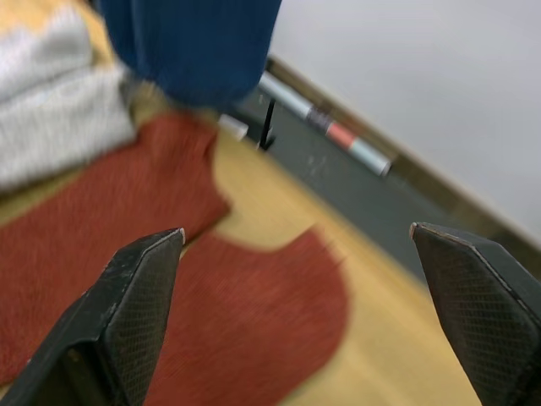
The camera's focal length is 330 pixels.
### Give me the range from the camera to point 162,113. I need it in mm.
Looks like 243 mm.

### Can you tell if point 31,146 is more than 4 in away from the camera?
Yes

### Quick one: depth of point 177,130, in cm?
About 22.9 cm from the camera.

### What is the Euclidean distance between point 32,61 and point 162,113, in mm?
They're about 108 mm apart.

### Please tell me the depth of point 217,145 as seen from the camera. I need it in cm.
23.9 cm from the camera.

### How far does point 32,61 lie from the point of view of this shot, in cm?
About 24.5 cm from the camera.

